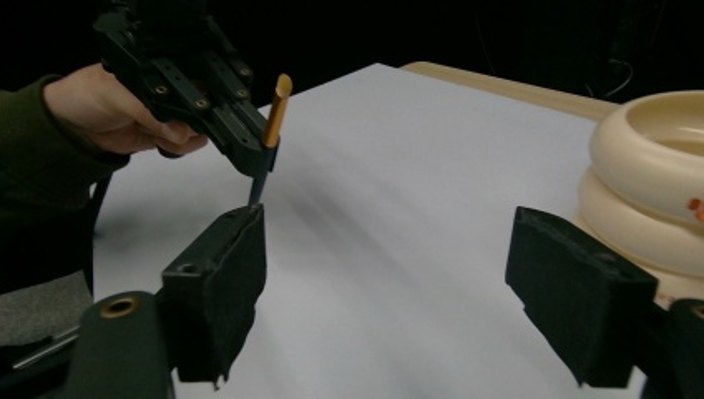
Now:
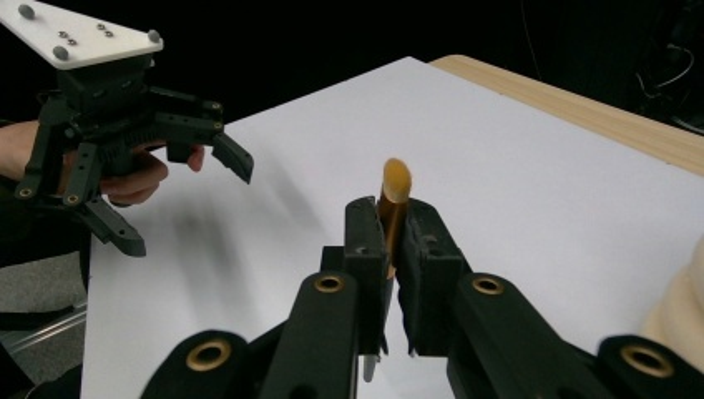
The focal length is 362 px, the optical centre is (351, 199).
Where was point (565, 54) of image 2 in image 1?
[522, 70]
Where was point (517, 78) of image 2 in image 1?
[473, 76]
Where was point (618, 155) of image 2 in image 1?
[558, 120]
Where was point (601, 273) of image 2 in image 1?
[546, 200]
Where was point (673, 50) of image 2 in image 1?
[615, 64]
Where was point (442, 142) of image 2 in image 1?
[410, 123]
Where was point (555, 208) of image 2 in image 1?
[507, 160]
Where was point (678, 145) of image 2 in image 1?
[607, 113]
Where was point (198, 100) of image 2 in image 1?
moved
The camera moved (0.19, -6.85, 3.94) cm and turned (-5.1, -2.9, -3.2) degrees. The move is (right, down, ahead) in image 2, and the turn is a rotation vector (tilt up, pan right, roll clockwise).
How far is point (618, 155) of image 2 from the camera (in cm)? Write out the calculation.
Same point in image 1: (558, 120)
Lens distortion: small
Without the rotation = (558, 120) rotated by (5.1, 2.9, 3.2) degrees = (594, 95)
Parallax in y = 95 - 155 = -60 px
Pixels from centre = 95 - 199 = -104 px
Depth = (focal length · move down - pixels from centre · move ahead) / parallax = (362 · (-6.85) - (-104) · 3.94) / (-60) = (-2479.7 - (-409.76)) / (-60) = -2069.94 / (-60) = 34.5 cm
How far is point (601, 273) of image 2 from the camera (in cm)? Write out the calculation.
Same point in image 1: (546, 200)
Lens distortion: small
Without the rotation = (546, 200) rotated by (5.1, 2.9, 3.2) degrees = (571, 179)
Parallax in y = 179 - 273 = -94 px
Pixels from centre = 179 - 199 = -20 px
Depth = (focal length · move down - pixels from centre · move ahead) / parallax = (362 · (-6.85) - (-20) · 3.94) / (-94) = (-2479.7 - (-78.8)) / (-94) = -2400.9 / (-94) = 25.5 cm
